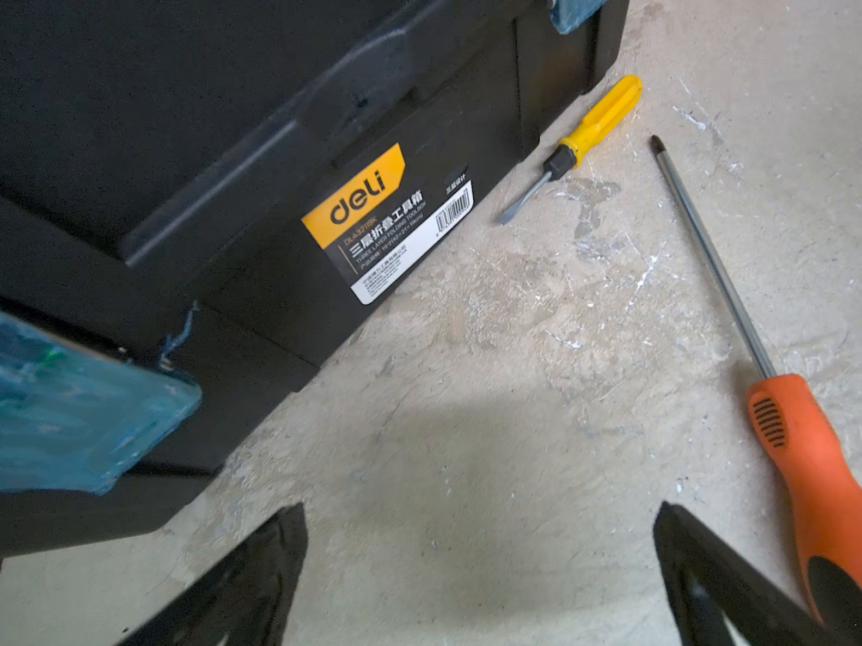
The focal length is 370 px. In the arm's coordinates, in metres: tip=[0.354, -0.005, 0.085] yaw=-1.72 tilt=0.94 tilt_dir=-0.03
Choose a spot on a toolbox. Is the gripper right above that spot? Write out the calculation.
Toolbox: pixel (239, 157)
Spot straight below the gripper: (512, 521)
Gap right in the picture ≈ -0.065 m
Gap up in the picture ≈ 0.090 m
Picture right, in the arm's axes = (cos(yaw), sin(yaw)) = (cos(-1.72), sin(-1.72)) = (-0.149, -0.989)
Picture up, in the arm's axes = (-sin(yaw), cos(yaw)) = (0.989, -0.149)
Move = gap right × picture right + gap up × picture up = -0.065 × (-0.149, -0.989) + 0.090 × (0.989, -0.149) = (0.099, 0.051) m
Goal = tip + move = (0.354, -0.005) + (0.099, 0.051) = (0.453, 0.046) m
Distance to move = √(0.099² + 0.051²) = 0.111 m
Lined up (within 0.02 m)? 0.111 ≥ 0.02, so no
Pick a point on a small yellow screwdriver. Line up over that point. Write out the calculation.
Small yellow screwdriver: pixel (620, 100)
Spot straight below the gripper: (512, 521)
Gap right in the picture ≈ 0.078 m
Gap up in the picture ≈ 0.218 m
Picture right, in the arm's axes = (cos(yaw), sin(yaw)) = (cos(-1.72), sin(-1.72)) = (-0.149, -0.989)
Picture up, in the arm's axes = (-sin(yaw), cos(yaw)) = (0.989, -0.149)
Move = gap right × picture right + gap up × picture up = 0.078 × (-0.149, -0.989) + 0.218 × (0.989, -0.149) = (0.204, -0.110) m
Goal = tip + move = (0.354, -0.005) + (0.204, -0.110) = (0.558, -0.115) m
Distance to move = √(0.204² + (-0.110)²) = 0.232 m
Lined up to begin with (within 0.02 m)? 0.232 ≥ 0.02, so no
